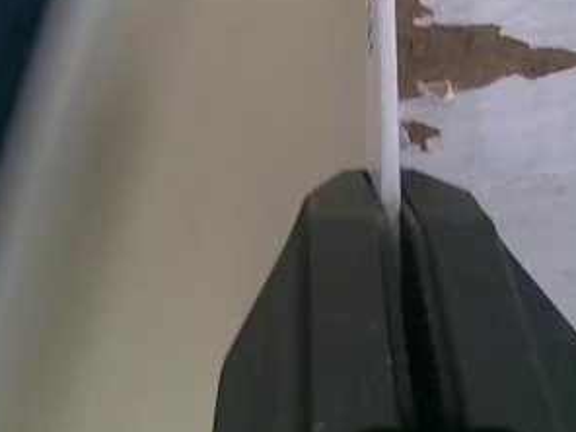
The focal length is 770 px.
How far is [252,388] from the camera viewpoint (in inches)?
2.53

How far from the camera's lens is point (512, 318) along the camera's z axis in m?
0.067

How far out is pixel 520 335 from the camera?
0.214ft

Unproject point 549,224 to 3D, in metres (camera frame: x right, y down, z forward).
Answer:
(0.040, 0.001, 0.117)

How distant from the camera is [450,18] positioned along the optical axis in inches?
4.81

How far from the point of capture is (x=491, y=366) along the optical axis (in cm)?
6.2

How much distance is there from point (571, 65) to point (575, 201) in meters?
0.022

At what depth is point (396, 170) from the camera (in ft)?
0.283

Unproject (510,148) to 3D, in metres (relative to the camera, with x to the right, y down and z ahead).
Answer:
(0.035, -0.011, 0.118)

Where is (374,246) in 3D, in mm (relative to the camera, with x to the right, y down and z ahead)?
(8, 3, 74)

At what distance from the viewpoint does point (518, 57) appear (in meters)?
0.121

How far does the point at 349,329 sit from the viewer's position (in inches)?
2.56

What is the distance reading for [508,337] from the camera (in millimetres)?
65
